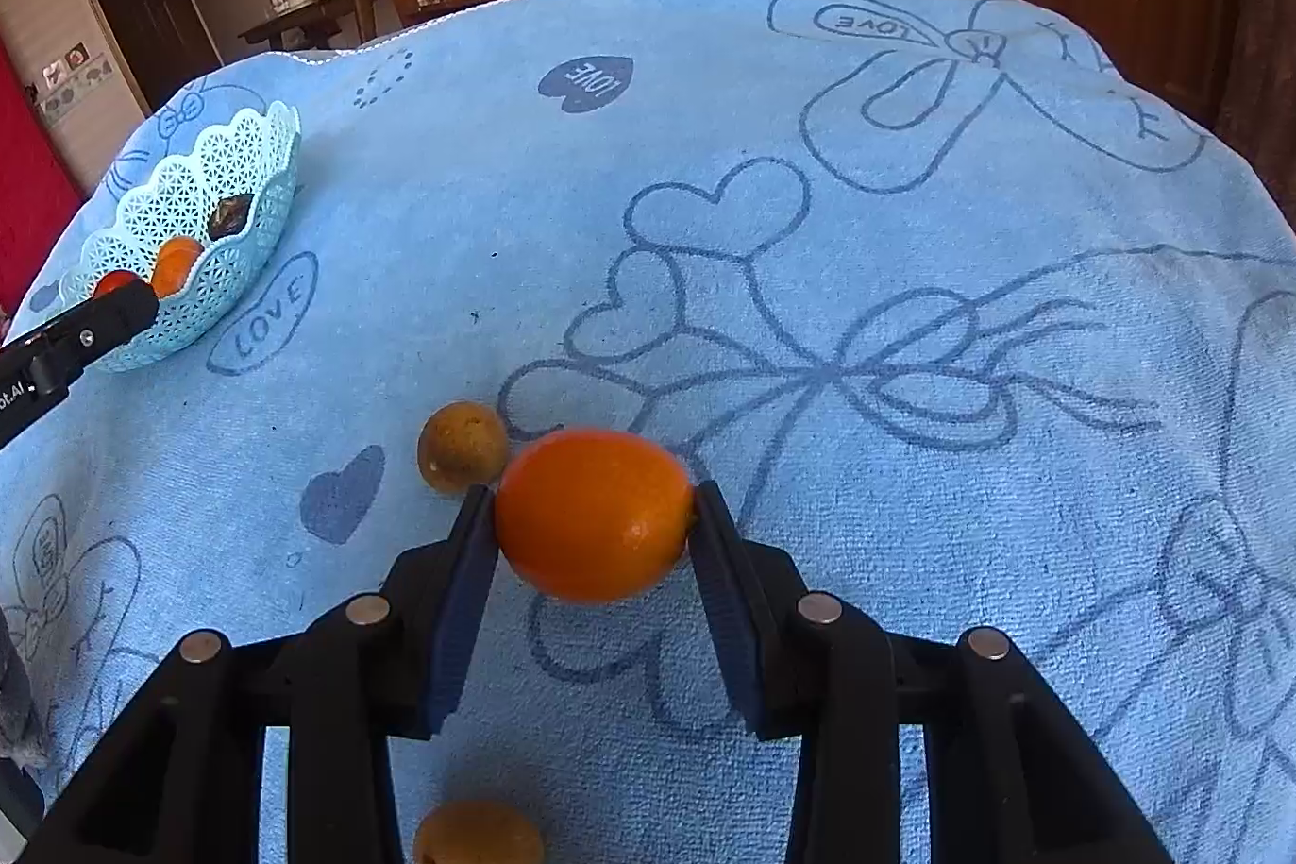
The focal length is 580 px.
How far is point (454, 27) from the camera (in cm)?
43.9
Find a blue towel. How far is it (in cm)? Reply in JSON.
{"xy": [984, 338], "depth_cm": 15.7}
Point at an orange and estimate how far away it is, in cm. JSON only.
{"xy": [590, 509], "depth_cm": 10.5}
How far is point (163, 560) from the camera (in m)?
0.17
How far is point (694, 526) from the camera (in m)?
0.11
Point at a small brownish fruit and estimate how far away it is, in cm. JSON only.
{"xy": [464, 445], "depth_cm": 15.8}
